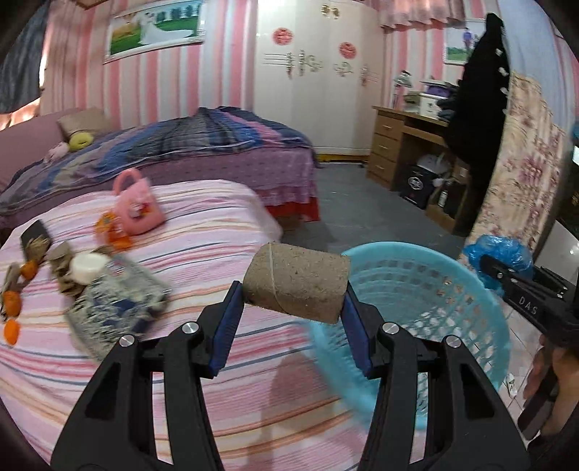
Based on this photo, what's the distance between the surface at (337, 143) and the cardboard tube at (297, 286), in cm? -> 260.6 cm
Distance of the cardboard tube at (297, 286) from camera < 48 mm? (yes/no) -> no
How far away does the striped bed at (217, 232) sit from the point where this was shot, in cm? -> 29.6 cm
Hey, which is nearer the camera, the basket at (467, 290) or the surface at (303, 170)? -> the basket at (467, 290)
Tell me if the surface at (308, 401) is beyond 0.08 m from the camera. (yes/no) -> yes
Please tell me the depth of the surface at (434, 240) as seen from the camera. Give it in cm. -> 122.5 cm
